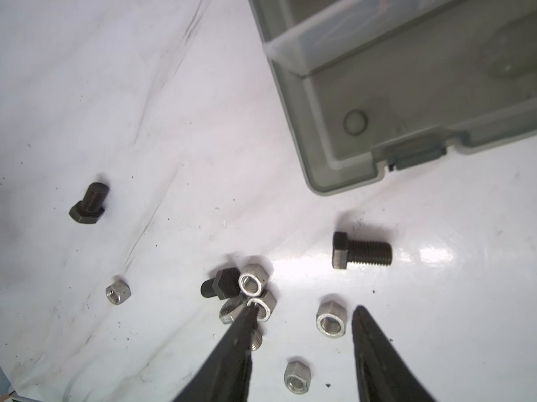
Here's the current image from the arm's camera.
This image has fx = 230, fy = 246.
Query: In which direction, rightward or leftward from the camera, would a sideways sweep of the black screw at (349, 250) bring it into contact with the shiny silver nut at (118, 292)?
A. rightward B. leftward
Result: B
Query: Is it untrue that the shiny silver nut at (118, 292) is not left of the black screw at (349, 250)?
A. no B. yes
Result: B
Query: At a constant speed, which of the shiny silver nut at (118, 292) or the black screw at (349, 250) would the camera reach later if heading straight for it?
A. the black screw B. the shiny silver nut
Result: B
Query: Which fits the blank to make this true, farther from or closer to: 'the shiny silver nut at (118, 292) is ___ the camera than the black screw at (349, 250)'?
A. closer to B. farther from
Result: B
